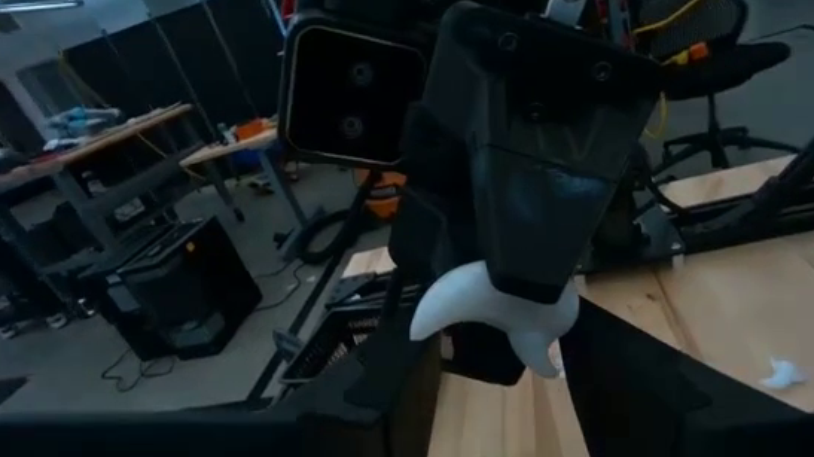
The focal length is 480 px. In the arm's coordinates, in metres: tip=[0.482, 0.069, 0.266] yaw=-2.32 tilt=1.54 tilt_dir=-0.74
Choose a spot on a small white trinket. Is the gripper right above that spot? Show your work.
Small white trinket: at (493, 314)
Going straight down, the gripper lands at: (510, 317)
Error right in the image ≈ -0.001 m
Error up in the image ≈ -0.021 m
Image right, in the arm's axes = (cos(yaw), sin(yaw)) = (cos(-2.32), sin(-2.32)) = (-0.681, -0.732)
Image up, in the arm's axes = (-sin(yaw), cos(yaw)) = (0.732, -0.681)
Move = error right × image right + error up × image up = -0.001 × (-0.681, -0.732) + (-0.021) × (0.732, -0.681) = (-0.015, 0.015) m
Goal = tip + move = (0.482, 0.069) + (-0.015, 0.015) = (0.467, 0.084) m
Distance to move = √((-0.015)² + 0.015²) = 0.021 m
Lined up (within 0.02 m)? 0.021 ≥ 0.02, so no
